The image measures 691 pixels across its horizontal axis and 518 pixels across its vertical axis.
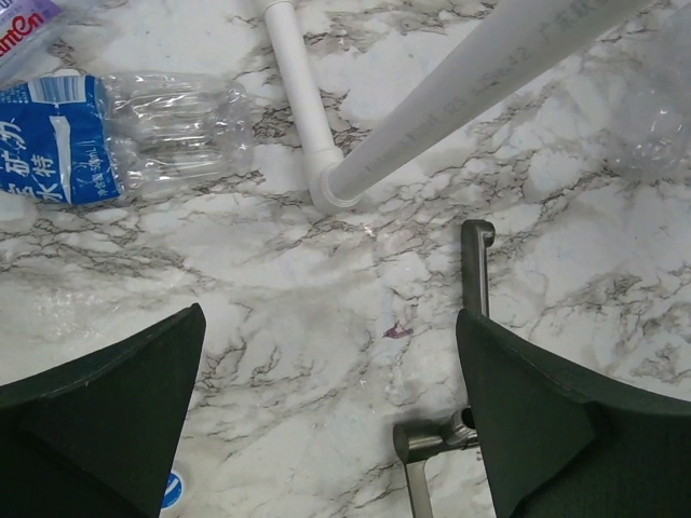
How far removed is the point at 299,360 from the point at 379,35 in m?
0.295

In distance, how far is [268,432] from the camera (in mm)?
326

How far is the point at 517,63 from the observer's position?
0.125 meters

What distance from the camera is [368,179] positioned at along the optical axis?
0.251 meters

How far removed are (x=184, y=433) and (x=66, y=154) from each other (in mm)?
207

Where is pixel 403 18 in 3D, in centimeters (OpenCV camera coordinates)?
(5.0, -22.7, 38.8)

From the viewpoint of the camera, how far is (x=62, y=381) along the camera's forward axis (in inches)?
3.27

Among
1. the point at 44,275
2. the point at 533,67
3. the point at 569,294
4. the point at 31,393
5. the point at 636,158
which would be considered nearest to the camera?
the point at 31,393

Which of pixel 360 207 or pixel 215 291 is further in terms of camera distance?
pixel 360 207

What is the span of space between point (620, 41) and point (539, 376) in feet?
1.754

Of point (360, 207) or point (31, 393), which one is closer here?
point (31, 393)

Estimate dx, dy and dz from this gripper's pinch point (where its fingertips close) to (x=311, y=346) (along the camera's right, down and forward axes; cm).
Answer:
(-2.4, 4.8, 19.2)

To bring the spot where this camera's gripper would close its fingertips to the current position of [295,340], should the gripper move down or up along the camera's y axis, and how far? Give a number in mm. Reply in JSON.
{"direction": "down", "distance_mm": 42}

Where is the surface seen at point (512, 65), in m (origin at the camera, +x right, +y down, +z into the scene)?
(0.049, -0.060, 0.127)

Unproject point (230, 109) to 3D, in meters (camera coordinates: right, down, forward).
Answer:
(-0.094, -0.123, 0.336)

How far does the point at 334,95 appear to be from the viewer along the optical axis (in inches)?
14.27

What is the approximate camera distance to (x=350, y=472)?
34.2cm

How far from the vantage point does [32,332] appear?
0.938ft

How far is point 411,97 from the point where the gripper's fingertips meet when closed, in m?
0.100

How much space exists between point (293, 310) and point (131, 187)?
5.79 inches

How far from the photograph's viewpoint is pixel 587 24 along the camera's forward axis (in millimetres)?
106

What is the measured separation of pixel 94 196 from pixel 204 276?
9.1cm

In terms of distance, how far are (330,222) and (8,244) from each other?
229mm

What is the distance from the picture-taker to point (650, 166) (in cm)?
46.5

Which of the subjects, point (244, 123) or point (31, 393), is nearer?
point (31, 393)

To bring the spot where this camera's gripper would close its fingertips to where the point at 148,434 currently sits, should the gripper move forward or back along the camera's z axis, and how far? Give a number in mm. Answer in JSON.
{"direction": "back", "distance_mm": 41}

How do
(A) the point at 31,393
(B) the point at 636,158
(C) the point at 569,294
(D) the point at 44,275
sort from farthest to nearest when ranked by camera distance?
(B) the point at 636,158
(C) the point at 569,294
(D) the point at 44,275
(A) the point at 31,393
